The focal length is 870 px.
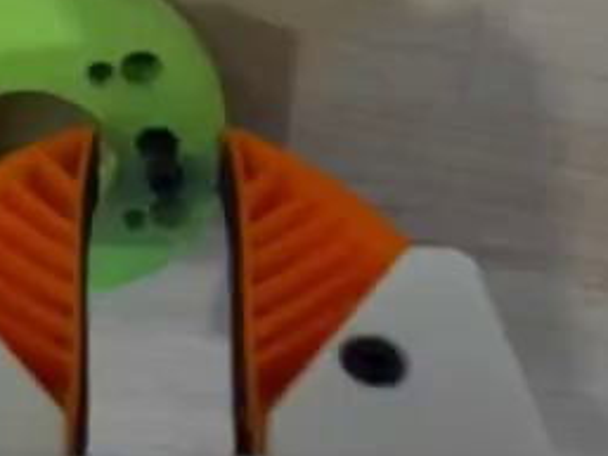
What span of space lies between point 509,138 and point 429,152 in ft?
0.064

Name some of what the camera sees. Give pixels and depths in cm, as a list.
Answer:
- small dark screw [157, 147]: 19.5 cm
- disc [31, 102]: 18.6 cm

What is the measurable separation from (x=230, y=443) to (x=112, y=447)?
38 mm

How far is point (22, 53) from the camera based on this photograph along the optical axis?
0.566ft

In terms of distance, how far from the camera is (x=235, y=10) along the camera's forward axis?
0.195m

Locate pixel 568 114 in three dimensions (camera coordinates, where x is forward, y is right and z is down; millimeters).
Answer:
(224, 63, -28)

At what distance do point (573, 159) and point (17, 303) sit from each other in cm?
14.7

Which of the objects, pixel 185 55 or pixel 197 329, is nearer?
pixel 185 55

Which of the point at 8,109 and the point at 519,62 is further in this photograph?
the point at 519,62

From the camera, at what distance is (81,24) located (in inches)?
6.73

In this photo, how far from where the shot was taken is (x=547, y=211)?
24.2cm

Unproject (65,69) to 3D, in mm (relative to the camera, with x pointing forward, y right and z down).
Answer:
(176, -50, -33)

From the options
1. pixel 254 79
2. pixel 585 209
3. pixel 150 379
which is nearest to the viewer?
pixel 254 79

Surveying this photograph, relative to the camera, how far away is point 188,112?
0.200 m

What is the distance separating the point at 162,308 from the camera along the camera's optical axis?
0.249 metres

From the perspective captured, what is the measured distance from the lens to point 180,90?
197 mm

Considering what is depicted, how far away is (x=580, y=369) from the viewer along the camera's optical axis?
28.1cm

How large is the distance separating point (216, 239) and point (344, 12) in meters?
0.072
